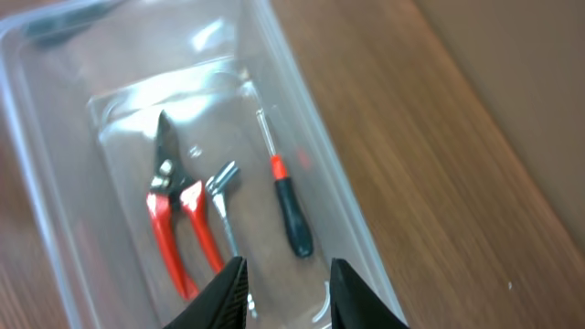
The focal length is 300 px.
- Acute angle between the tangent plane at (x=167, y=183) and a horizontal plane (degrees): 10
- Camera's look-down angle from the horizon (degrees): 75
